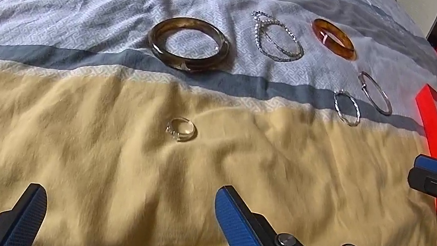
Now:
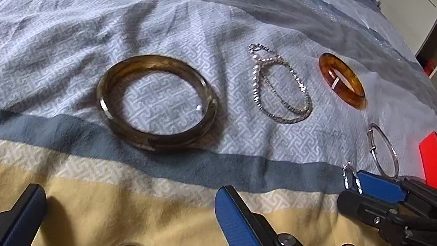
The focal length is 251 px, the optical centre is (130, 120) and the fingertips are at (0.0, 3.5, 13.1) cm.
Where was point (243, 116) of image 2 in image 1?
[248, 54]
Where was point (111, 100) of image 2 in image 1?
[159, 43]
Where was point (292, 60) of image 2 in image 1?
[287, 22]
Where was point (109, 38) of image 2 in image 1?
[151, 8]
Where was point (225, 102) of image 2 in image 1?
[234, 46]
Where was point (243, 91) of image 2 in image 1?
[248, 40]
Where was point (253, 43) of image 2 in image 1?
[256, 11]
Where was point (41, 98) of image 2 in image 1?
[110, 43]
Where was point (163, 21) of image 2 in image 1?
out of view
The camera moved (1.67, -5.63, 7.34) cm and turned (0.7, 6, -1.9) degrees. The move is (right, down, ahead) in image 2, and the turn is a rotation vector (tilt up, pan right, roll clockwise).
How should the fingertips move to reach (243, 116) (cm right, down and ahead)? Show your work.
Match in image 1: (248, 54)
Lens distortion: too large to triangulate
Estimated depth ≈ 16.0 cm
Right of the camera ≈ 7.8 cm
Down from the camera ≈ -0.3 cm
From the fingertips = (right, down, depth) − fingertips = (7.8, -0.3, 16.0) − (0.0, 3.5, 13.1) = (7.8, -3.8, 2.9) cm
Would closing now pinch that exact spot? no
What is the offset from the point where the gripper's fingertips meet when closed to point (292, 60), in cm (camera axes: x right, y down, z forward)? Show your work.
Match in image 1: (287, 22)
Lens distortion: too large to triangulate
Estimated depth ≈ 20.9 cm
Right of the camera ≈ 16.3 cm
Down from the camera ≈ -6.1 cm
From the fingertips = (right, down, depth) − fingertips = (16.3, -6.1, 20.9) − (0.0, 3.5, 13.1) = (16.3, -9.6, 7.8) cm
Would closing now pinch that exact spot? no
